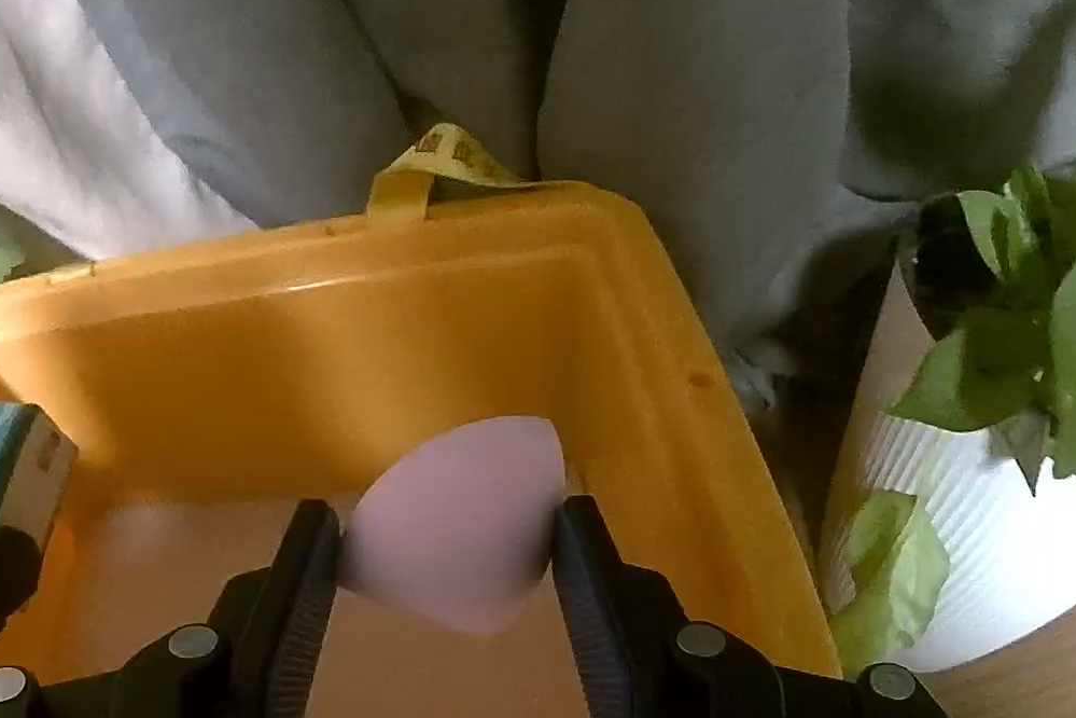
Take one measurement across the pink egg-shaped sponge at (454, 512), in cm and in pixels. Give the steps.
Real size ≈ 3.9 cm
Endpoints: (428, 620), (477, 421)
Apparent size = √((477 - 428)² + (620 - 421)²) = 205 px
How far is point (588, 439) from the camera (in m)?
0.247
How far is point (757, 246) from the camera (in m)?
0.235
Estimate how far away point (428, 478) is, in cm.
11.8
